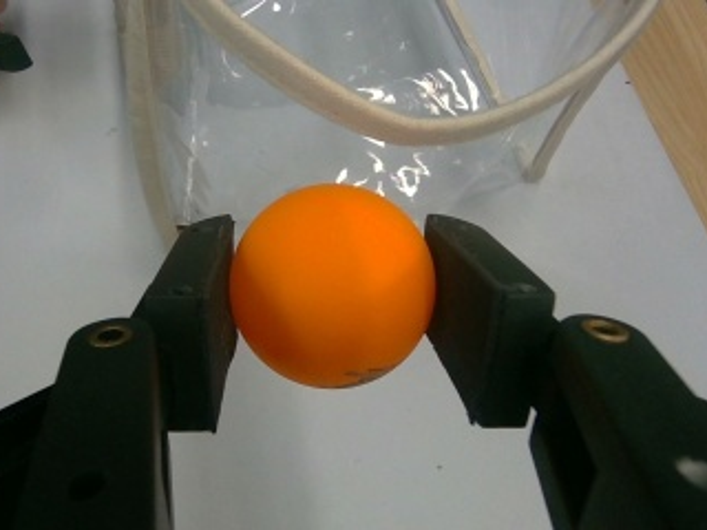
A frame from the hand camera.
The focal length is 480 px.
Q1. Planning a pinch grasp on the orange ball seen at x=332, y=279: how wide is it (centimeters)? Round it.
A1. About 4 centimeters.

